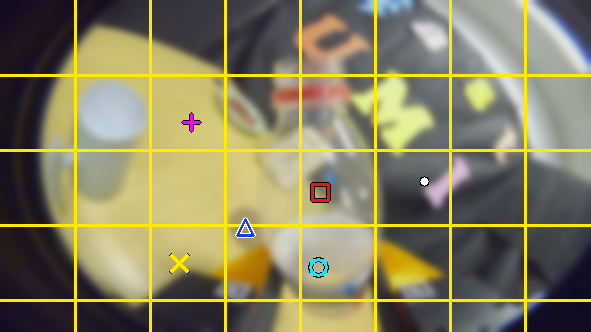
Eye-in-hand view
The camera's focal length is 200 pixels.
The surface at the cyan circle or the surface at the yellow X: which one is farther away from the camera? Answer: the surface at the yellow X
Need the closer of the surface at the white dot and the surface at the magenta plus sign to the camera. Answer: the surface at the magenta plus sign
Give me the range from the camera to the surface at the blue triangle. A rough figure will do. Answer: 33 cm
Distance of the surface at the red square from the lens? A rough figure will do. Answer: 8 cm
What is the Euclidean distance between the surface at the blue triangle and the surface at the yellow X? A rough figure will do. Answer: 15 cm
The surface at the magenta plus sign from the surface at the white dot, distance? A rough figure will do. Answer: 90 cm
